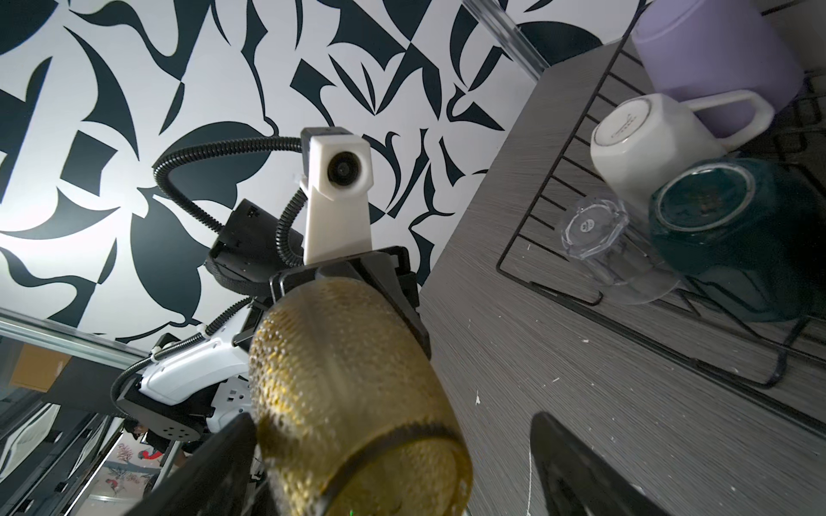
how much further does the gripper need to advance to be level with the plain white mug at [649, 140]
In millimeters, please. I'd say 194 mm.
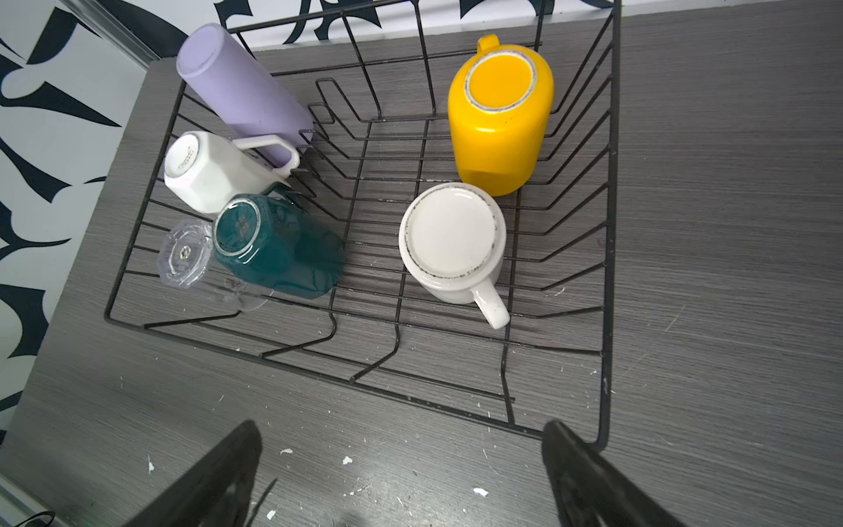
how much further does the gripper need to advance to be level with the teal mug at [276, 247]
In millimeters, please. I'd say 155 mm.
